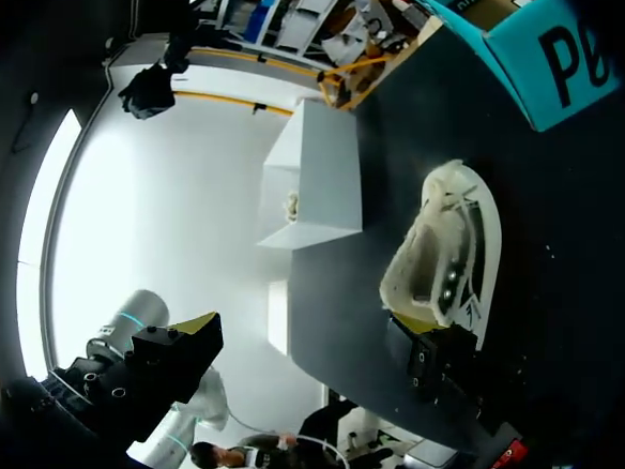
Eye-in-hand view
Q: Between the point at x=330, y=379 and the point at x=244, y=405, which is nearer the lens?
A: The point at x=330, y=379
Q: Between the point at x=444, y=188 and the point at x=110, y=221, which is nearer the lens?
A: The point at x=444, y=188
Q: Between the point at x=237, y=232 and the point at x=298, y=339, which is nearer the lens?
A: The point at x=298, y=339
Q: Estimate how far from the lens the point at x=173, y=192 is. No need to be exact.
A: 140 centimeters
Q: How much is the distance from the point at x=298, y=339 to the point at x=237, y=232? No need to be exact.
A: 105 centimeters
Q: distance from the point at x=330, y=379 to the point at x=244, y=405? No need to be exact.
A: 132 centimeters
